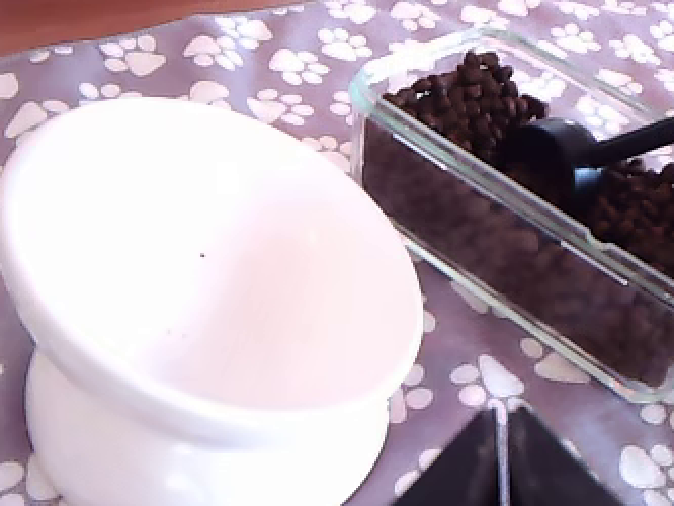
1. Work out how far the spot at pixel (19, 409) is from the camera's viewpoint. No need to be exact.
Somewhere near 13 in.
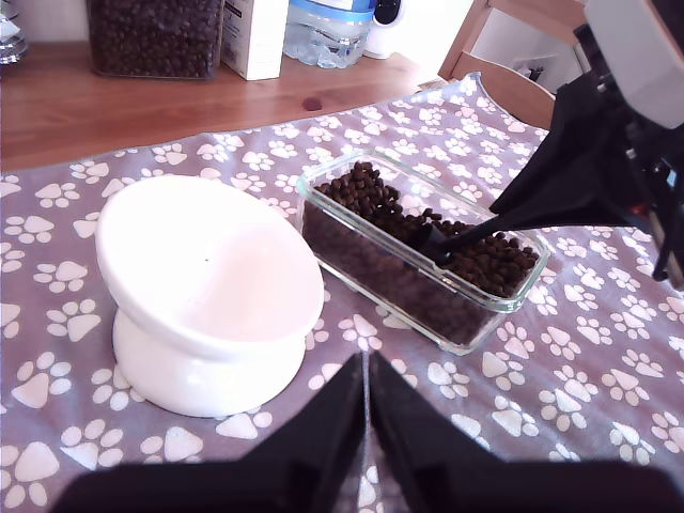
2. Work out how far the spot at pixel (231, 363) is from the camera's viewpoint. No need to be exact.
Somewhere near 10 in.
